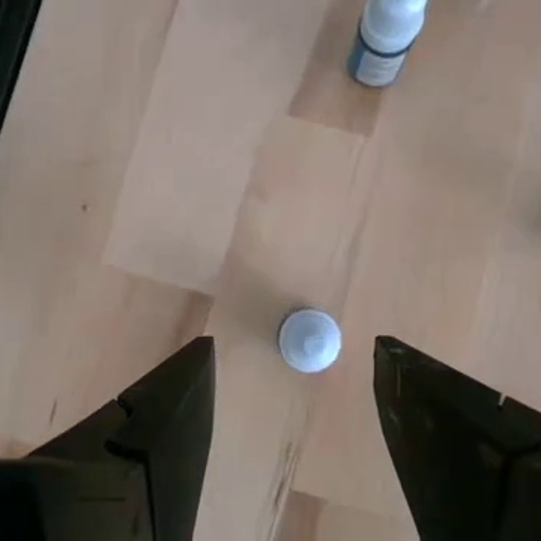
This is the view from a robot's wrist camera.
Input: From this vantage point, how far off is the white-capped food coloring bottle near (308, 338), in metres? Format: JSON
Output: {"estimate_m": 0.131}
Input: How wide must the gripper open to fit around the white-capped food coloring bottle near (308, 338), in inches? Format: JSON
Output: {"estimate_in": 0.7}
